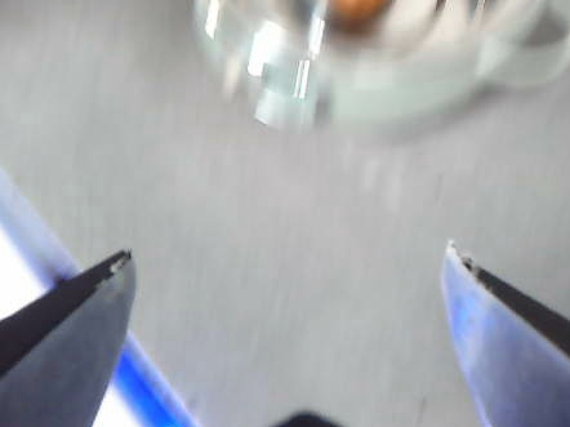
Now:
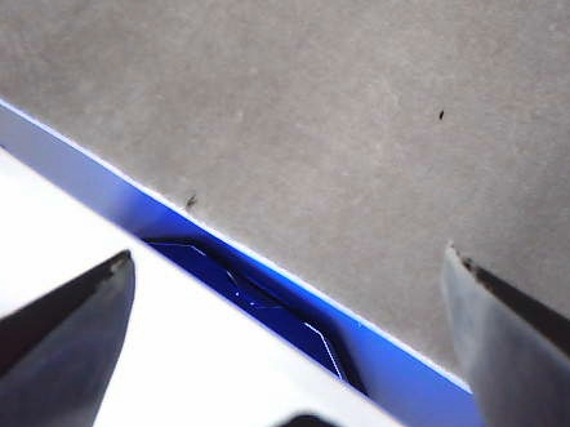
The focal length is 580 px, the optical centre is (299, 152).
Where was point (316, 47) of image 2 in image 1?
[338, 313]
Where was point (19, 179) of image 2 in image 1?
hidden
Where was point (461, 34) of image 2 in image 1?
hidden
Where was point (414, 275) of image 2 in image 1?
out of view
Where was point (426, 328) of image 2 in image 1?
out of view
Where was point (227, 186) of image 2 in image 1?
[225, 417]
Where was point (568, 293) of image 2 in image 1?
out of view
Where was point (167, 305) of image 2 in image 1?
out of view
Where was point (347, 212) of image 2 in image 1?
out of view
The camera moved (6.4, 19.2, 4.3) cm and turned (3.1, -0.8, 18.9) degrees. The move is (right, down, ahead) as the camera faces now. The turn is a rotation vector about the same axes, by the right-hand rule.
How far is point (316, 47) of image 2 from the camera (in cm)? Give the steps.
In image 1: (338, 313)
Lens distortion: small
Corrected for the turn = (338, 313) rotated by (-3.1, 0.8, -18.9) degrees = (403, 324)
Disparity in y = 324 − 47 = 277 px
Pixels from centre = 324 − 152 = 172 px
Depth = (focal length × move down − pixels from centre × move ahead) / disparity = (580 × 19.2 − 172 × 4.3) / 277 = (11136 − 739.6) / 277 = 10396.4 / 277 = 37.5 cm
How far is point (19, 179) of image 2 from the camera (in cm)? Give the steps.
In image 1: hidden, so can't triangulate
Estimated depth ≈ 37.6 cm
